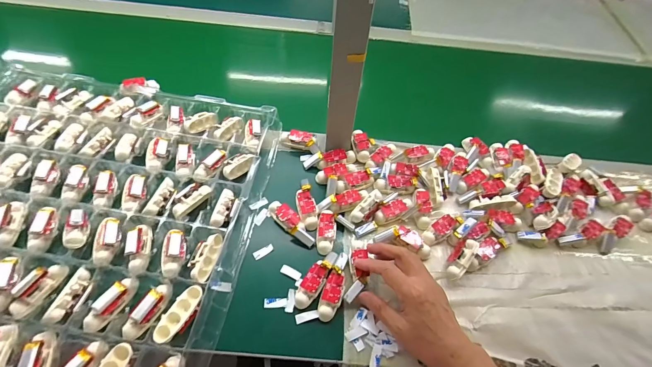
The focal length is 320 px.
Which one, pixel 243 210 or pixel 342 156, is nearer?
pixel 243 210

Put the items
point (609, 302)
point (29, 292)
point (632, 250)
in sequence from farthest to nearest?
point (632, 250)
point (609, 302)
point (29, 292)

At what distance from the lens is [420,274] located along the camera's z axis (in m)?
0.38

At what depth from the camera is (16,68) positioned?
0.53 metres

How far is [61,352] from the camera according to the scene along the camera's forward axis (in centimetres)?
35.2

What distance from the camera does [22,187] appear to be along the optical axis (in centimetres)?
44.8

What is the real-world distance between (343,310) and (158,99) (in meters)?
0.46

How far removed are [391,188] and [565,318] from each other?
275 millimetres

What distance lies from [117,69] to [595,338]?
2.34 meters

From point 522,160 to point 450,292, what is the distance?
26.4cm

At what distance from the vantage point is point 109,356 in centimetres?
33.2

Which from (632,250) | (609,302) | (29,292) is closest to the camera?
(29,292)

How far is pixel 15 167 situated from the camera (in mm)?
449

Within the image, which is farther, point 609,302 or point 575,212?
point 575,212

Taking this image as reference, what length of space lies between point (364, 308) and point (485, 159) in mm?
322

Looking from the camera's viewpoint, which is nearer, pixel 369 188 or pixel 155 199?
pixel 155 199

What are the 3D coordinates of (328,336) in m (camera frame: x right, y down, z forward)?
(0.003, 0.183, 0.386)

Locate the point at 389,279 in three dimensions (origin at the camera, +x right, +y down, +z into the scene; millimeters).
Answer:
(72, 109, 367)

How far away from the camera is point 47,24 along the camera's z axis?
164.3cm

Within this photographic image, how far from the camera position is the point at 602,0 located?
3.152 ft

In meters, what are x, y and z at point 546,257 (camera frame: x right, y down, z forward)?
(0.312, 0.104, 0.456)

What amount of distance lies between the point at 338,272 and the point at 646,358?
1.285 feet

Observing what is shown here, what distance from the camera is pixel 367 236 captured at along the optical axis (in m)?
0.46
